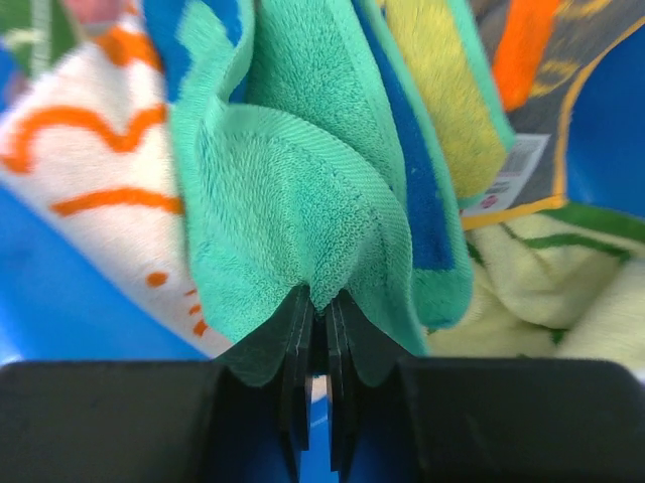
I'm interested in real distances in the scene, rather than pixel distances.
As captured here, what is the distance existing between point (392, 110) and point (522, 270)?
142mm

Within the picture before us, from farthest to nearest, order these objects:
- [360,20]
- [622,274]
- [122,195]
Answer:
[622,274]
[122,195]
[360,20]

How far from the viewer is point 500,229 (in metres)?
0.232

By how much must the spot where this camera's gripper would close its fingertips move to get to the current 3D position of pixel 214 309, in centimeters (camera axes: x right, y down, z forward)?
(-4.1, 1.0, 1.6)

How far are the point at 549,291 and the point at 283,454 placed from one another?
0.726 ft

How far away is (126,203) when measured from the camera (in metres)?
0.163

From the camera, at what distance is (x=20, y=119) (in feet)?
0.474

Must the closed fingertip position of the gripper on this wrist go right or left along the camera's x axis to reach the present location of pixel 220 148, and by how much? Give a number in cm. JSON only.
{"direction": "left", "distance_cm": 3.2}

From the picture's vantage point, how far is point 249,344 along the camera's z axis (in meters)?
0.087

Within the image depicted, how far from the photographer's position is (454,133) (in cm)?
17.3

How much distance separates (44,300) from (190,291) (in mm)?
55

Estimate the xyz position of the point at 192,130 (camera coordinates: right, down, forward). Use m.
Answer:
(-0.048, -0.042, 0.150)

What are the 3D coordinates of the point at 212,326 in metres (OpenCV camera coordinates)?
(-0.046, 0.037, 0.167)

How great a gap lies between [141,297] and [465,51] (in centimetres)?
17.0

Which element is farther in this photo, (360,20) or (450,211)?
(450,211)

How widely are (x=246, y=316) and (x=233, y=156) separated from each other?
0.063 meters

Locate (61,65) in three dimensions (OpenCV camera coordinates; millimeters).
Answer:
(-99, -67, 150)

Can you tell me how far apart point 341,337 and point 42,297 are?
0.118 metres

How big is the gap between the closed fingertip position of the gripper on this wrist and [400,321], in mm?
35

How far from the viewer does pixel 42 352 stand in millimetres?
137

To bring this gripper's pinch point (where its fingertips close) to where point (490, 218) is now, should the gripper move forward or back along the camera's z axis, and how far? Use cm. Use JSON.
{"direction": "forward", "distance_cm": 7.7}

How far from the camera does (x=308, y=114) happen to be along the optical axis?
5.64 inches

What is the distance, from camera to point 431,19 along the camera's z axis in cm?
15.2

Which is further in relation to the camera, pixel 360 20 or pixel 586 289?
pixel 586 289

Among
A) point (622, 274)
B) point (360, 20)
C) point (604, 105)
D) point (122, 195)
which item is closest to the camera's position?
point (360, 20)

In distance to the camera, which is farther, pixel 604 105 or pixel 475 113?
pixel 604 105

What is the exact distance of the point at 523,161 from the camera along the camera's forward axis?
0.206 metres
